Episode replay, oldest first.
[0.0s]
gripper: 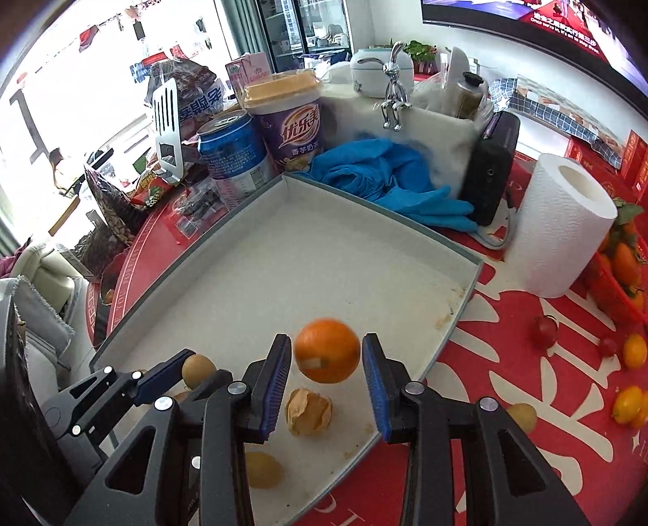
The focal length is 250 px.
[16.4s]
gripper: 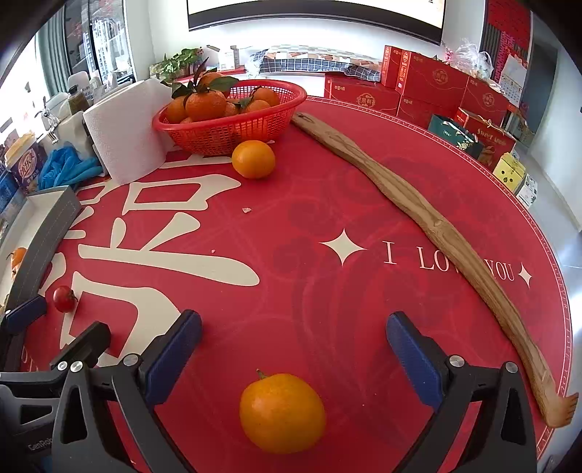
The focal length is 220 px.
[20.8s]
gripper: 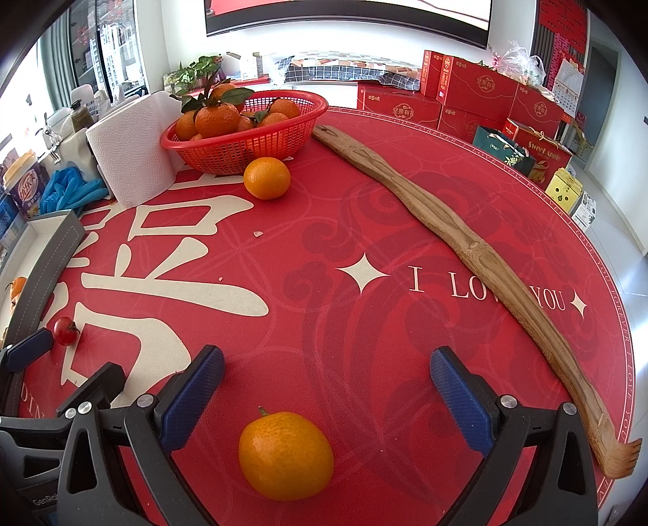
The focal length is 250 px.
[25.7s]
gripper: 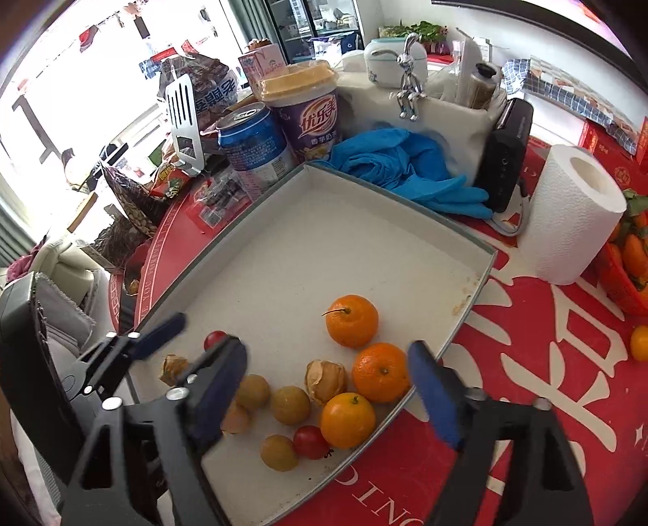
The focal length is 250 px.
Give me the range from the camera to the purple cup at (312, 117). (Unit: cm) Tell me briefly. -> Around 20.8 cm.
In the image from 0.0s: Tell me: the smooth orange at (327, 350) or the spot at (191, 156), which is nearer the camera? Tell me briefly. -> Going with the smooth orange at (327, 350).
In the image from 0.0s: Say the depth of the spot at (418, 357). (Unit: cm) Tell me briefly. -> Depth: 15.3 cm.
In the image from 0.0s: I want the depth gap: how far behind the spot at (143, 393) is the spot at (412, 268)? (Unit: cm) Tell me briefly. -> 8.0 cm more distance.
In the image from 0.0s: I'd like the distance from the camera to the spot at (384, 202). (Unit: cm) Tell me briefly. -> 20.4 cm.
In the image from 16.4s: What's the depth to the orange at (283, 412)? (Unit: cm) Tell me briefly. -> Its depth is about 6.6 cm.
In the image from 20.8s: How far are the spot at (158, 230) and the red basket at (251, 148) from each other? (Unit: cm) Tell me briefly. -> roughly 10.2 cm
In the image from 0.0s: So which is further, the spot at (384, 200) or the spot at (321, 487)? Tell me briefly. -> That's the spot at (384, 200).
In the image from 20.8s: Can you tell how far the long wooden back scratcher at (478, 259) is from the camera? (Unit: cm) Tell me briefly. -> The camera is 14.2 cm from the long wooden back scratcher at (478, 259).
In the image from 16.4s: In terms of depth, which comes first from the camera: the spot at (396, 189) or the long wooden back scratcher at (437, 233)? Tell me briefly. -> I'd say the long wooden back scratcher at (437, 233).
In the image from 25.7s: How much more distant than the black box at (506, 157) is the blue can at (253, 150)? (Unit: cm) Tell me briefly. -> Something like 5.3 cm.
